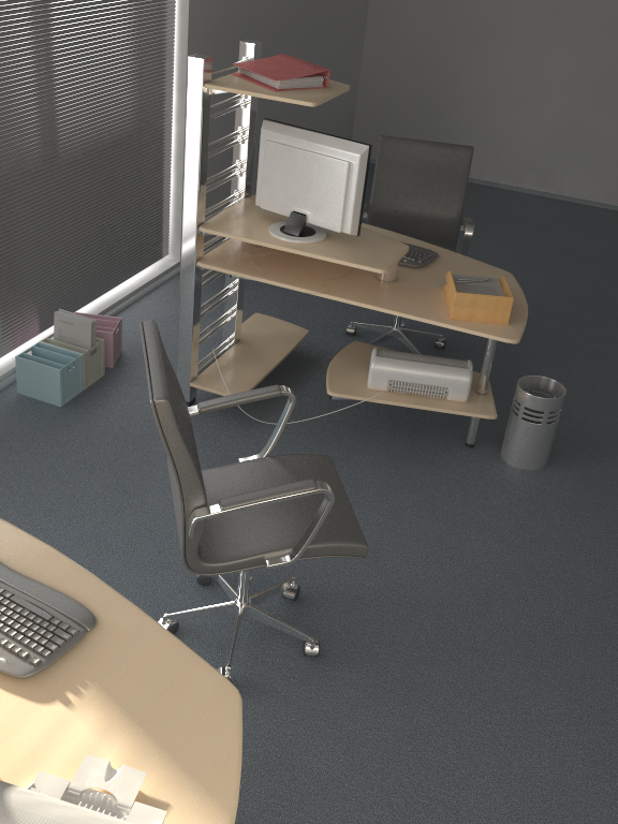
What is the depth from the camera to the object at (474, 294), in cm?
384.6
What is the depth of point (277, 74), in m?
3.801
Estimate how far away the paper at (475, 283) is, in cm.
385.6
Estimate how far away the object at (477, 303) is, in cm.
387.5
